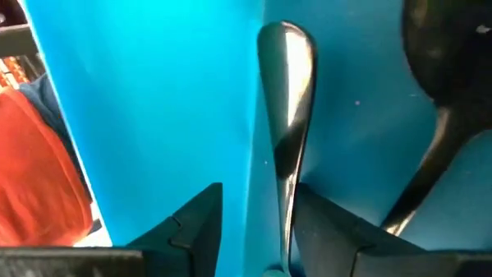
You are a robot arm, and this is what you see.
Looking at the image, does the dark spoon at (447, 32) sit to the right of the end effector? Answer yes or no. yes
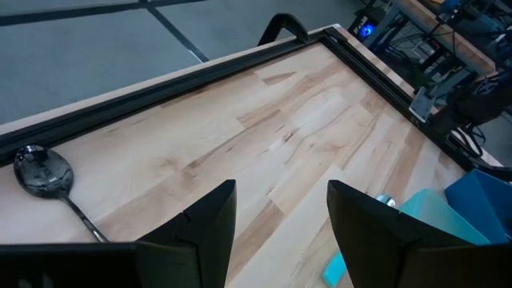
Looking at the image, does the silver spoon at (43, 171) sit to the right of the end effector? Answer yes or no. no
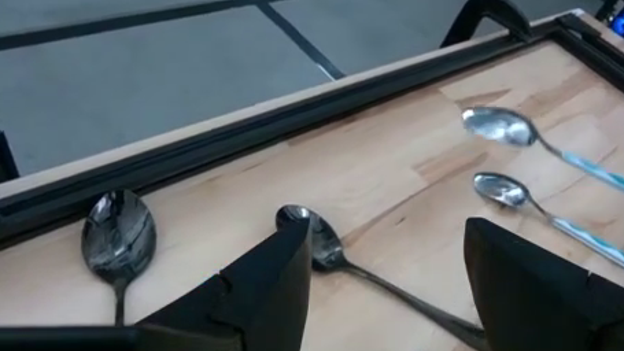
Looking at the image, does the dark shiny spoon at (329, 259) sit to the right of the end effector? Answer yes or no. no
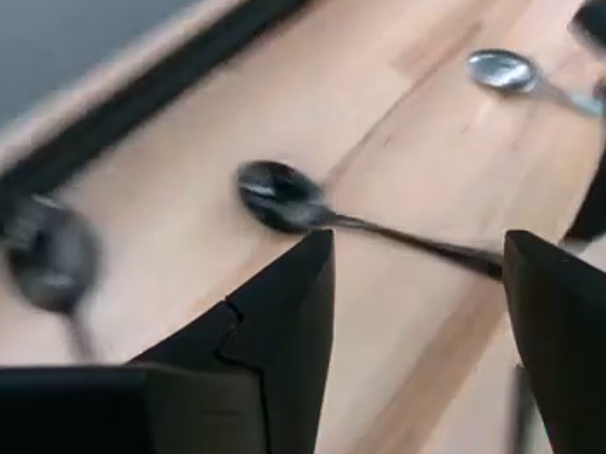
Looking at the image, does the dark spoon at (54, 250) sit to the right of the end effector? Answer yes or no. no
